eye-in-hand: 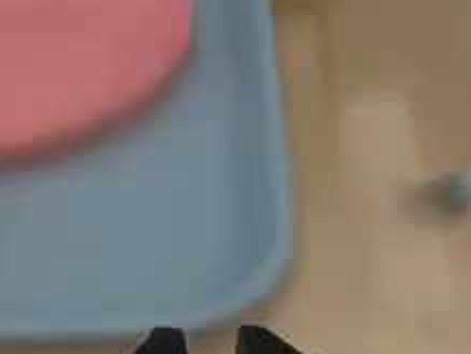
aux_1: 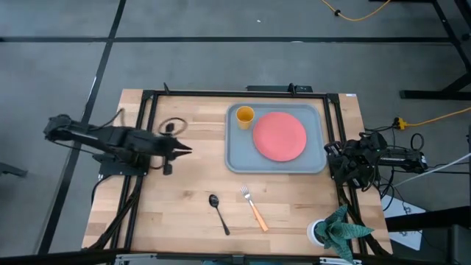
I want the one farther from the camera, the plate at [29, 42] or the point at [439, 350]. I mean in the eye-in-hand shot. Looks like the plate at [29, 42].
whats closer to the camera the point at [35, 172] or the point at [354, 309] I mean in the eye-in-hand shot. the point at [354, 309]
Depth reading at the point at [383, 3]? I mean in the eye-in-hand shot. Somewhere near 53.4 centimeters.
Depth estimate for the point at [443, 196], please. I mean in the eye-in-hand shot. About 40.4 centimeters.
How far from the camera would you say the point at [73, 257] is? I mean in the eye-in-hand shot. Estimated at 37.4 centimeters.
